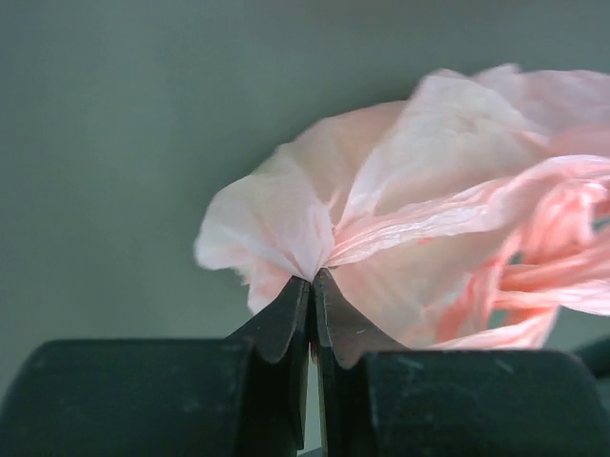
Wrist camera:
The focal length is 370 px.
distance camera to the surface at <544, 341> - 379 mm.
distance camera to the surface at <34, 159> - 296 mm.
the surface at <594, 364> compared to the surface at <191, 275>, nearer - The surface at <191, 275>.
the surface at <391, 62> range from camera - 349 mm.
